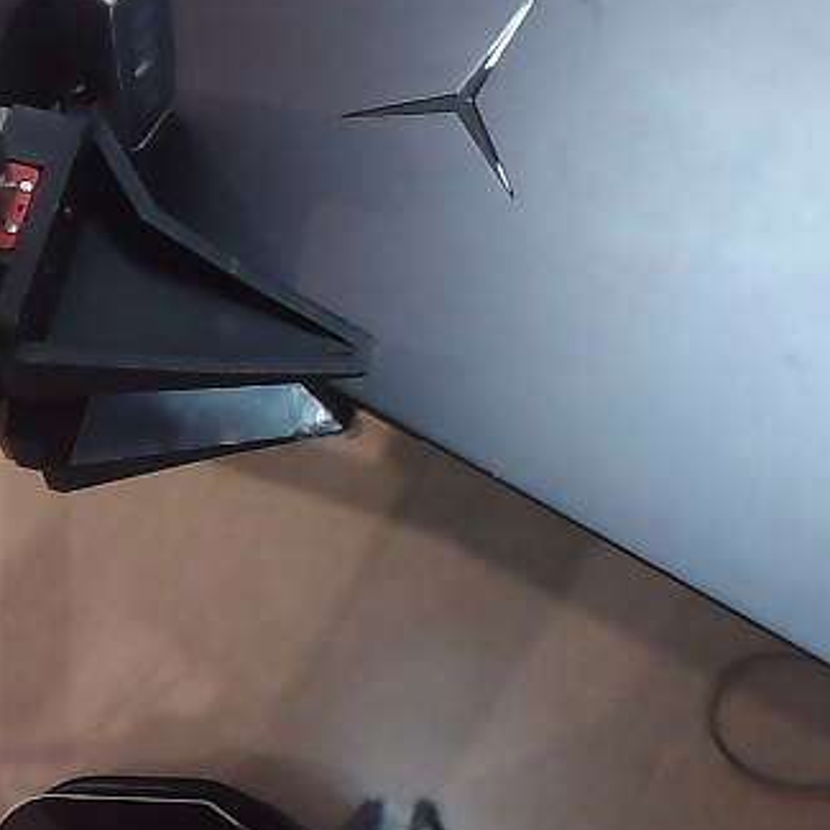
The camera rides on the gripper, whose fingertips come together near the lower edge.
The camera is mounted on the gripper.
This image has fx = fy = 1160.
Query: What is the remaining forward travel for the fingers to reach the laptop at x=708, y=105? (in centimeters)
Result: approximately 26.7 cm
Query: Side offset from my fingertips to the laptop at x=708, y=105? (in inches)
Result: right: 2.5 in
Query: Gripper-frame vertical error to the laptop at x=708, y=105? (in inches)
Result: down: 1.4 in
